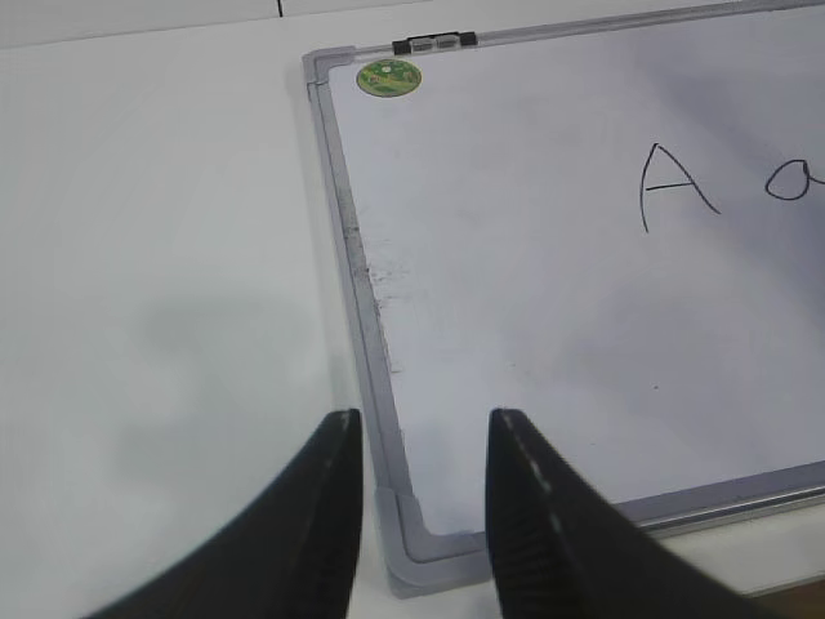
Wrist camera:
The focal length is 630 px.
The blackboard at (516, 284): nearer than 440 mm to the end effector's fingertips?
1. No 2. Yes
2
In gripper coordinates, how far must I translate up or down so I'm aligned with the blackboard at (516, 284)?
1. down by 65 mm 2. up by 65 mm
1
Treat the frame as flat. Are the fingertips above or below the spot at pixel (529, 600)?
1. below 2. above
2
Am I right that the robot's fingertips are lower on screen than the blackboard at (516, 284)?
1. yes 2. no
1
